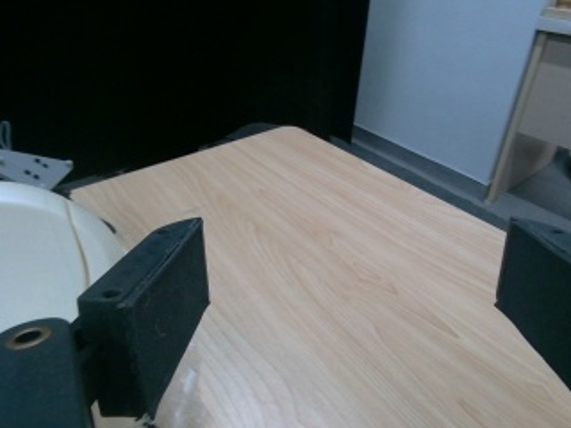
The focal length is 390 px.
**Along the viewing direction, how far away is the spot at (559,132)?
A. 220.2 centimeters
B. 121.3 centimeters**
B

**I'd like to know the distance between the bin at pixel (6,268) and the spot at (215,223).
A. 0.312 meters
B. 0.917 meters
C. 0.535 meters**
A

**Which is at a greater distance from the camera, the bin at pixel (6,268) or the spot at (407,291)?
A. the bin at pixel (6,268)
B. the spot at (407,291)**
B

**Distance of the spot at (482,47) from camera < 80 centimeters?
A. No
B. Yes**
A

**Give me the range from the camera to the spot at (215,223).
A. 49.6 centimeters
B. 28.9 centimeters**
A

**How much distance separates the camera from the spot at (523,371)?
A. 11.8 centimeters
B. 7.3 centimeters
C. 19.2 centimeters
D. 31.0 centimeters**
D

